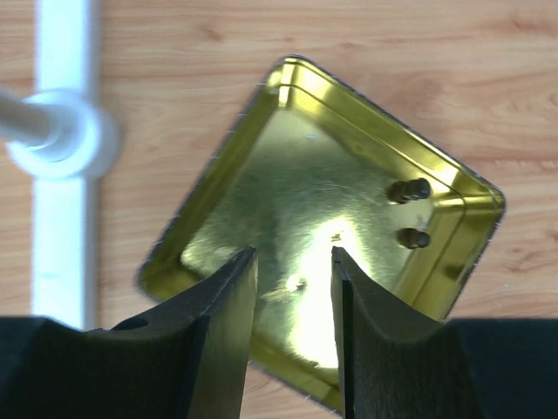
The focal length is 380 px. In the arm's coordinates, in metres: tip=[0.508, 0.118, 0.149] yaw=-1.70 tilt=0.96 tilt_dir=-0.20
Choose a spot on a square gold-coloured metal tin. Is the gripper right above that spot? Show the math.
Square gold-coloured metal tin: at (288, 196)
Going straight down, the gripper lands at: (283, 250)
Error right in the picture ≈ 0.002 m
Error up in the picture ≈ 0.039 m
Picture right, in the arm's axes = (cos(yaw), sin(yaw)) = (cos(-1.70), sin(-1.70)) = (-0.129, -0.992)
Picture up, in the arm's axes = (-sin(yaw), cos(yaw)) = (0.992, -0.129)
Move = error right · picture right + error up · picture up = 0.002 · (-0.129, -0.992) + 0.039 · (0.992, -0.129) = (0.038, -0.007) m
Target = tip + move = (0.508, 0.118) + (0.038, -0.007) = (0.546, 0.111) m
Distance to move = √(0.038² + (-0.007)²) = 0.039 m
Lined up (within 0.02 m)? 0.039 ≥ 0.02, so no
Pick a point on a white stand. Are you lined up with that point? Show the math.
White stand: at (58, 131)
Going straight down, the gripper lands at: (283, 250)
Error right in the picture ≈ -0.134 m
Error up in the picture ≈ 0.068 m
Picture right, in the arm's axes = (cos(yaw), sin(yaw)) = (cos(-1.70), sin(-1.70)) = (-0.129, -0.992)
Picture up, in the arm's axes = (-sin(yaw), cos(yaw)) = (0.992, -0.129)
Move = error right · picture right + error up · picture up = -0.134 · (-0.129, -0.992) + 0.068 · (0.992, -0.129) = (0.085, 0.124) m
Target = tip + move = (0.508, 0.118) + (0.085, 0.124) = (0.593, 0.242) m
Distance to move = √(0.085² + 0.124²) = 0.150 m
Lined up (within 0.02 m)? 0.150 ≥ 0.02, so no
